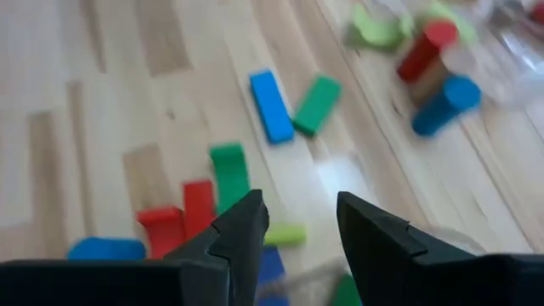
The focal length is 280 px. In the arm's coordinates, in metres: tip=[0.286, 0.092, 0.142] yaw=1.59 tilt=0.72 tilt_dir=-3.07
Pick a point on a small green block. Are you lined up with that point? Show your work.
Small green block: pixel (346, 288)
Going straight down, the gripper lands at: (294, 229)
Offset right in the picture ≈ 0.042 m
Offset up in the picture ≈ -0.045 m
Picture right, in the arm's axes = (cos(yaw), sin(yaw)) = (cos(1.59), sin(1.59)) = (-0.019, 1.000)
Picture up, in the arm's axes = (-sin(yaw), cos(yaw)) = (-1.000, -0.019)
Move = offset right * picture right + offset up * picture up = 0.042 * (-0.019, 1.000) + (-0.045) * (-1.000, -0.019) = (0.044, 0.043) m
New position = tip + move = (0.286, 0.092) + (0.044, 0.043) = (0.330, 0.135) m
Length of the move = sqrt(0.044^2 + 0.043^2) = 0.062 m
Lined up (within 0.02 m)? 0.062 >= 0.02, so no
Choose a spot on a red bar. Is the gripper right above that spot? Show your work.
Red bar: pixel (199, 205)
Going straight down, the gripper lands at: (294, 229)
Offset right in the picture ≈ -0.083 m
Offset up in the picture ≈ 0.021 m
Picture right, in the arm's axes = (cos(yaw), sin(yaw)) = (cos(1.59), sin(1.59)) = (-0.019, 1.000)
Picture up, in the arm's axes = (-sin(yaw), cos(yaw)) = (-1.000, -0.019)
Move = offset right * picture right + offset up * picture up = -0.083 * (-0.019, 1.000) + 0.021 * (-1.000, -0.019) = (-0.019, -0.083) m
New position = tip + move = (0.286, 0.092) + (-0.019, -0.083) = (0.267, 0.009) m
Length of the move = sqrt((-0.019)^2 + (-0.083)^2) = 0.085 m
Lined up (within 0.02 m)? 0.085 >= 0.02, so no
